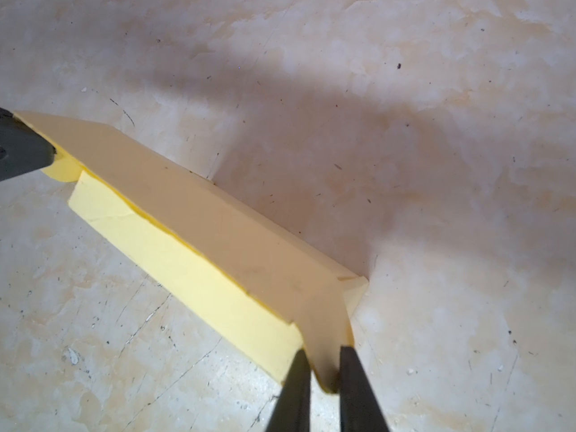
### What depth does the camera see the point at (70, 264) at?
12.6 inches

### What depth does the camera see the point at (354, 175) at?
8.7 inches

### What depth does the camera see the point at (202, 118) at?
11.0 inches

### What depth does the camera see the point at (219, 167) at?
10.5 inches

